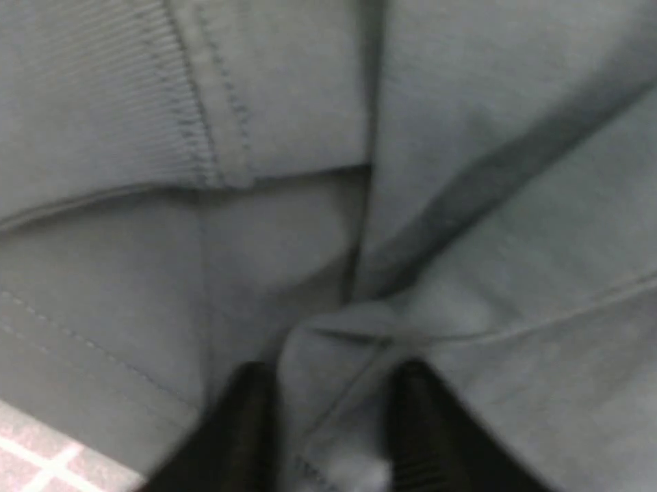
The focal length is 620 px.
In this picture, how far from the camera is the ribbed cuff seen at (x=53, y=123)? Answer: 8.8 cm.
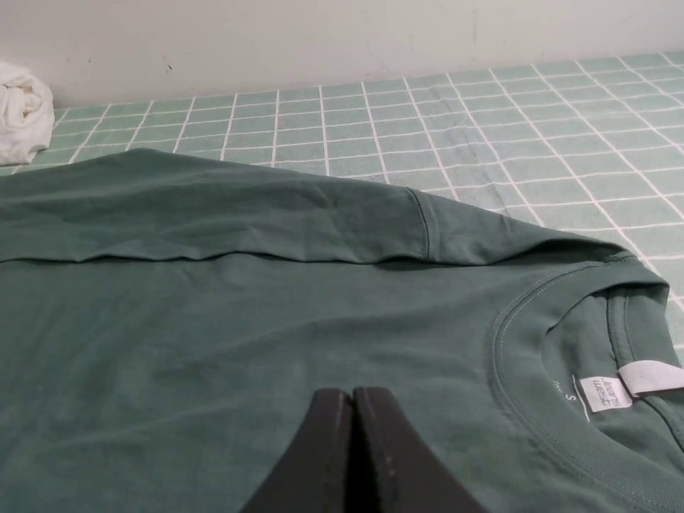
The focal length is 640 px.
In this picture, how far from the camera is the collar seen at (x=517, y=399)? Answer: 31.6 cm.
